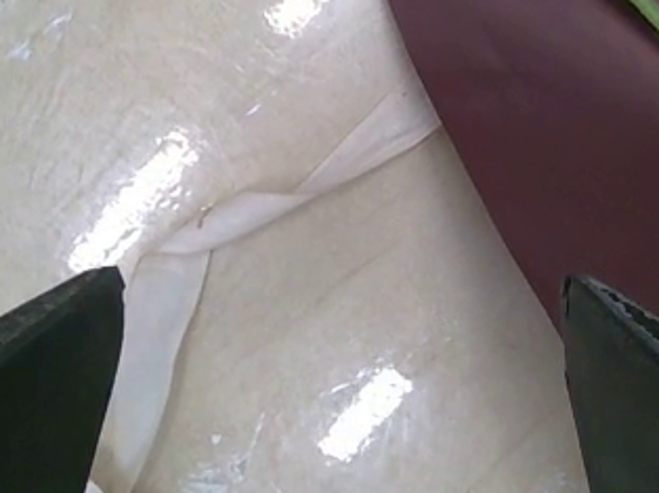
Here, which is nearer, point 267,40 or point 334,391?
point 267,40

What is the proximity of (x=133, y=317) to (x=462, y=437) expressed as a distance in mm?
129

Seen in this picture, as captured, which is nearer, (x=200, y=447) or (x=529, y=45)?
(x=529, y=45)

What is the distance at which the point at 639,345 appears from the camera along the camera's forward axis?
0.350 feet

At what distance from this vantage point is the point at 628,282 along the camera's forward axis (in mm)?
295

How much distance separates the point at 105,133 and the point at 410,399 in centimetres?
14.7

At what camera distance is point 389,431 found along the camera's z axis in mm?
311

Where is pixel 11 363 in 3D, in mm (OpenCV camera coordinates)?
(-39, 14, 107)

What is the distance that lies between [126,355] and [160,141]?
7.8 cm

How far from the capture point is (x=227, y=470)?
31.4cm

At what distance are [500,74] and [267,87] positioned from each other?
0.273 feet

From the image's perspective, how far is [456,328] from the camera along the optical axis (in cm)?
30.5

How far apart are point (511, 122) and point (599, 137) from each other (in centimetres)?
3.3

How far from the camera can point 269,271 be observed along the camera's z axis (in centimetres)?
30.1

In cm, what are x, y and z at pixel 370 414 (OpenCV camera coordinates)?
(1.6, 6.1, 31.0)

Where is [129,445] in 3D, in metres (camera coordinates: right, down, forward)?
(-0.072, 0.071, 0.311)

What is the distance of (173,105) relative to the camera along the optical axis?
0.291 meters

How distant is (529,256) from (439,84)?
0.228 ft

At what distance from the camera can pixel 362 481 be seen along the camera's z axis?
31.5 cm

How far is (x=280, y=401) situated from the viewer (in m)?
0.309

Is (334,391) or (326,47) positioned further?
(334,391)
